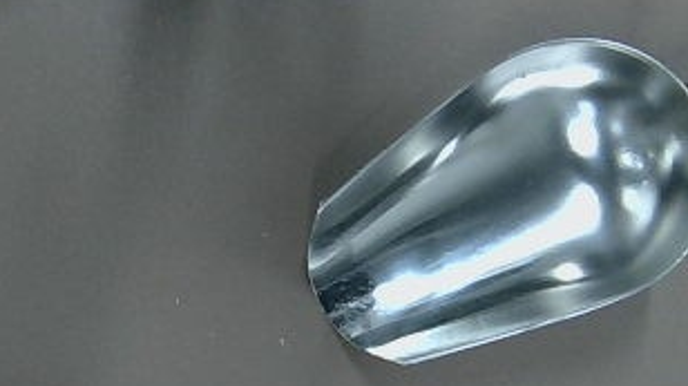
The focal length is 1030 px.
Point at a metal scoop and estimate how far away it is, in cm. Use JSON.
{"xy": [550, 193], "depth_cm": 38.1}
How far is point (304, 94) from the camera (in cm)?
41.1
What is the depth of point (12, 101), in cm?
40.7
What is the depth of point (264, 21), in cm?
41.3
